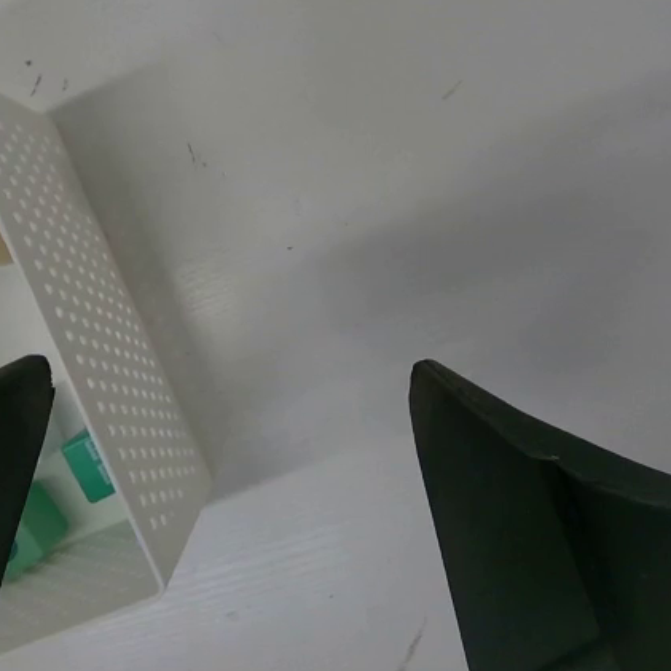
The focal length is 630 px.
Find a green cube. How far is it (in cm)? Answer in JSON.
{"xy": [80, 450], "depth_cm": 27.6}
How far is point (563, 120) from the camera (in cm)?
28.0
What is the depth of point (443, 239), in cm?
28.9
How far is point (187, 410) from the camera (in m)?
0.306
